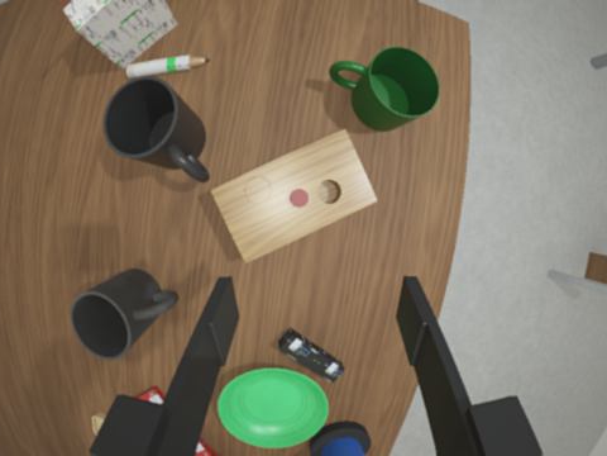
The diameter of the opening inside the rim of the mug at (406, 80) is 2.9 inches.
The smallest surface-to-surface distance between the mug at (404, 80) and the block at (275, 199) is 1.3 inches.
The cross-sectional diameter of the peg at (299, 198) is 0.7 inches.
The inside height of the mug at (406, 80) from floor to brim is 2.8 inches.
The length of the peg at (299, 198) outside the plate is 0.3 inches.
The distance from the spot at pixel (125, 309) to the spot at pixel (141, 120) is 7.3 inches.
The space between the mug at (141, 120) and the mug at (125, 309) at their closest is 4.5 inches.
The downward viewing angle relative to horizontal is 82°.
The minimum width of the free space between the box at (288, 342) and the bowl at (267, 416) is 0.4 inches.
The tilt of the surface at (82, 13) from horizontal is 1°.
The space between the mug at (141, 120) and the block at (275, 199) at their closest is 0.3 inches.
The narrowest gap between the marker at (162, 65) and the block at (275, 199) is 5.6 inches.
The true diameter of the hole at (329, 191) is 0.9 inches.
